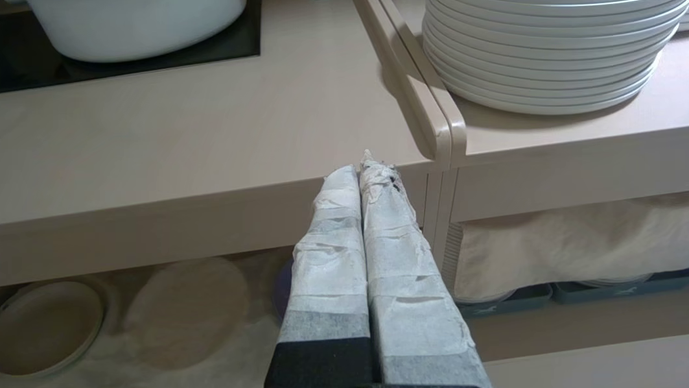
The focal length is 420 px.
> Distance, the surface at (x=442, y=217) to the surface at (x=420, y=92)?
about 131 mm
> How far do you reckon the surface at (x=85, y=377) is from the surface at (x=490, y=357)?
about 690 mm
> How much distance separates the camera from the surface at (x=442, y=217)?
about 445 mm
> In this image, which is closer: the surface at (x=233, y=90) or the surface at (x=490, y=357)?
the surface at (x=233, y=90)
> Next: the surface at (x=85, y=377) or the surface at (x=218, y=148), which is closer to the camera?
the surface at (x=218, y=148)
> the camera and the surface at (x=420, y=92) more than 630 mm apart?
no
